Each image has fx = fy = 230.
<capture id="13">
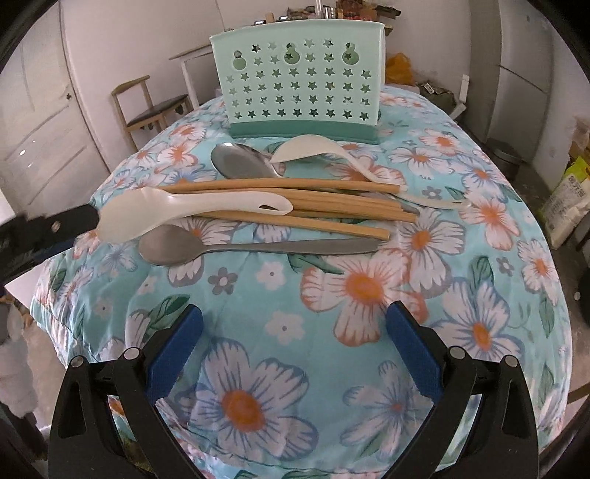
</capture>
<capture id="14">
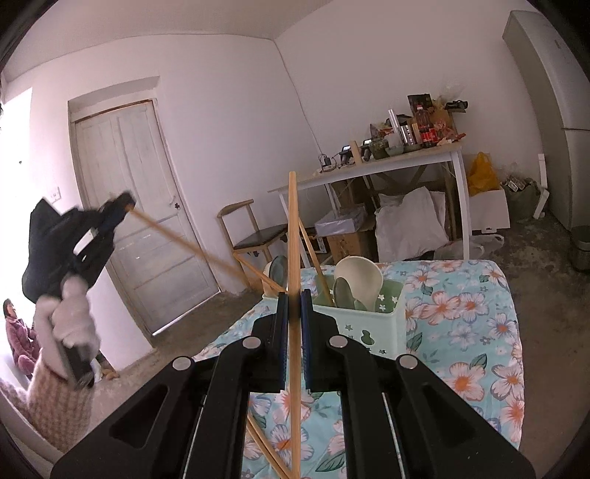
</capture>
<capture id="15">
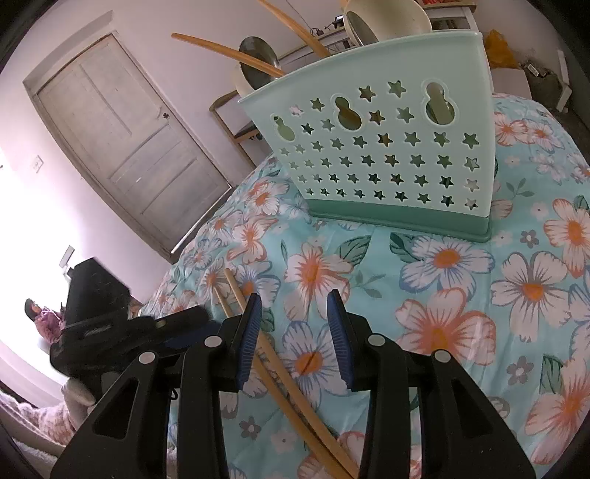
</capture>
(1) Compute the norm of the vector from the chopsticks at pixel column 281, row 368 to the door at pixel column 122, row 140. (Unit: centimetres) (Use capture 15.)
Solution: Looks like 186.7 centimeters.
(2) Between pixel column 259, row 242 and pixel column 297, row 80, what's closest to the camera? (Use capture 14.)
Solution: I'd say pixel column 259, row 242.
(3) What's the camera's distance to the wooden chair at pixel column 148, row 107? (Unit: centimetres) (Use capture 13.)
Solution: Around 126.1 centimeters.
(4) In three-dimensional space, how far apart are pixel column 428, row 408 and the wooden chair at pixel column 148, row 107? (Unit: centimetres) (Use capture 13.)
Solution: Straight line: 202.8 centimeters.
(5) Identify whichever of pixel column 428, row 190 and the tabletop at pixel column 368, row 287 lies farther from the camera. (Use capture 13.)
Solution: That would be pixel column 428, row 190.
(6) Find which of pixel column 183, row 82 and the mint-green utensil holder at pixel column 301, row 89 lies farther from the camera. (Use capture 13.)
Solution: I'd go with pixel column 183, row 82.
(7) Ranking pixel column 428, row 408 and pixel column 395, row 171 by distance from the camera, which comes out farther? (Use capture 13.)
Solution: That's pixel column 395, row 171.
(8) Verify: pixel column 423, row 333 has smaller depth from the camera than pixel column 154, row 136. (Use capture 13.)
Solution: yes
